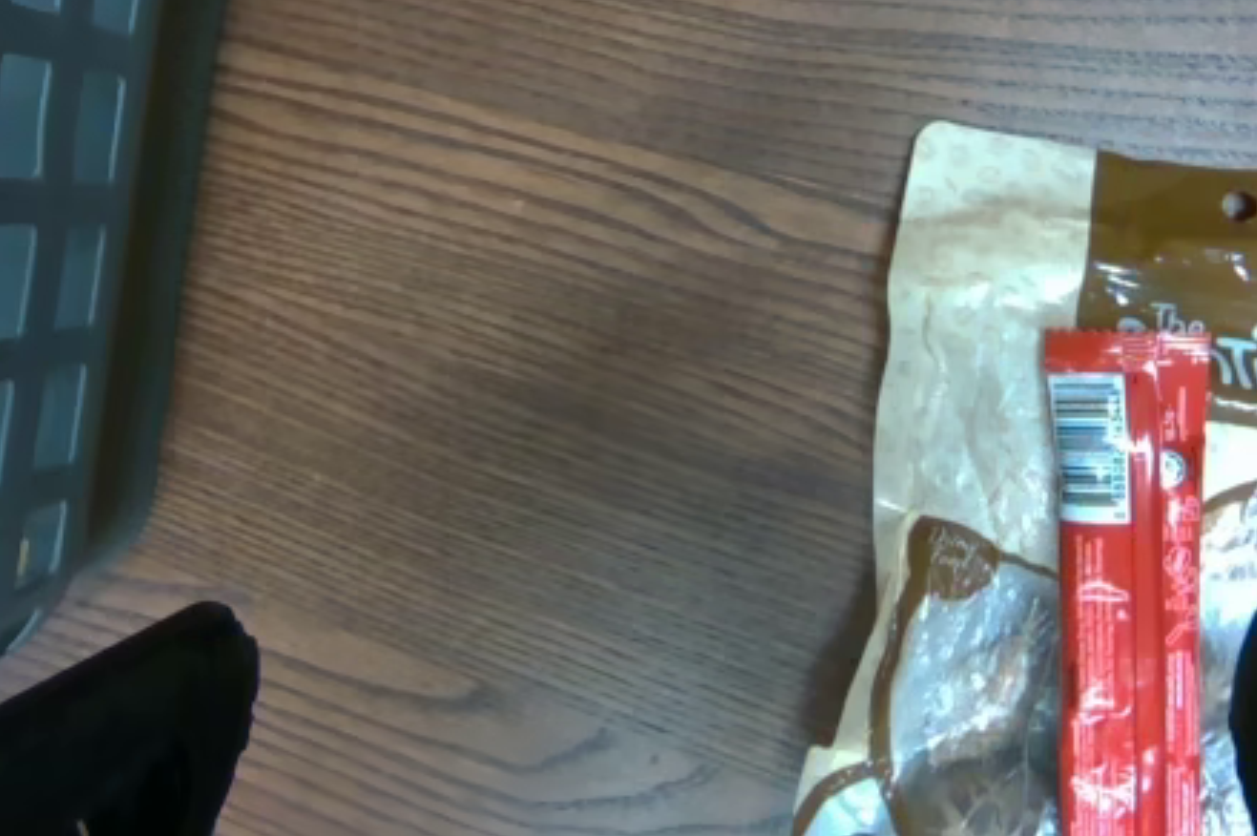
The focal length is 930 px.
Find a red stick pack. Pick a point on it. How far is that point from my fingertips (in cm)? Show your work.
Where the fingertips would meet: at (718, 658), depth ≈ 9.5 cm
Red stick pack: at (1129, 379), depth ≈ 20.3 cm
Ahead = object depth − fingertip depth = 20.3 − 9.5 = 10.8 cm
Right of the fingertips ≈ 8.9 cm
Down from the fingertips ≈ -2.3 cm
Total distance = √(ahead² + right² + down²) = √(10.8² + 8.9² + (-2.3)²) = 14.2 cm
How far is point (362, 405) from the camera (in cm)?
27.4
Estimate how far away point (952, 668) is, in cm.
23.2
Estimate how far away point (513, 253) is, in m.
0.26
